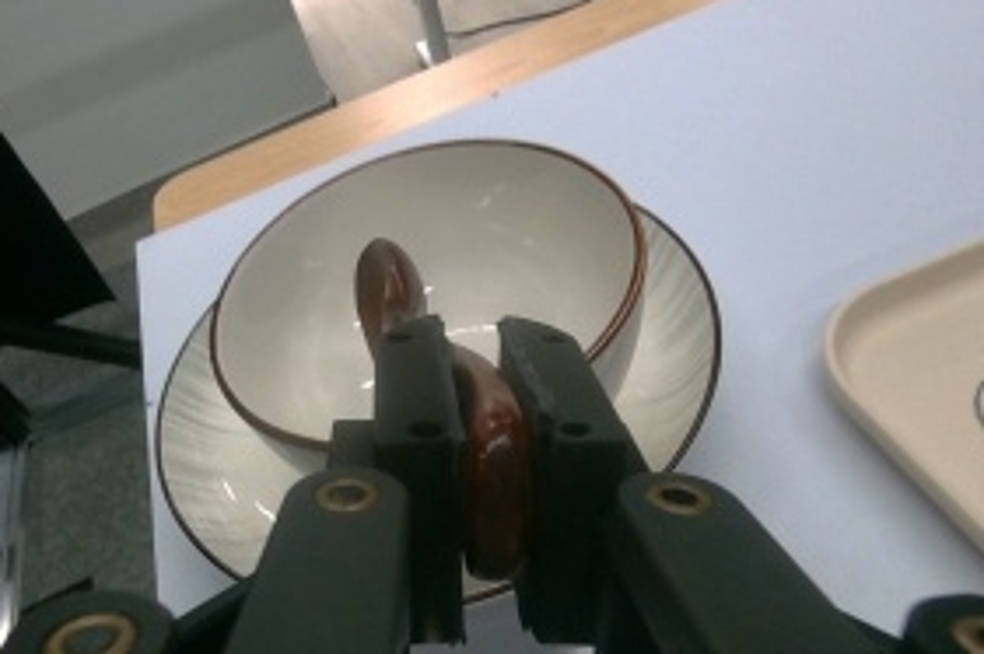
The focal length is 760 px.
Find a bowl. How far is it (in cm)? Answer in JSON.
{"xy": [509, 218], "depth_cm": 22.9}
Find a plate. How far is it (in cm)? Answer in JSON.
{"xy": [232, 470], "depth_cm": 23.8}
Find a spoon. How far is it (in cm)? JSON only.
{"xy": [488, 557], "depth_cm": 9.4}
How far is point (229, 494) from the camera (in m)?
0.231
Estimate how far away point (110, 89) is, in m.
1.594
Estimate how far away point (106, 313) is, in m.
1.548
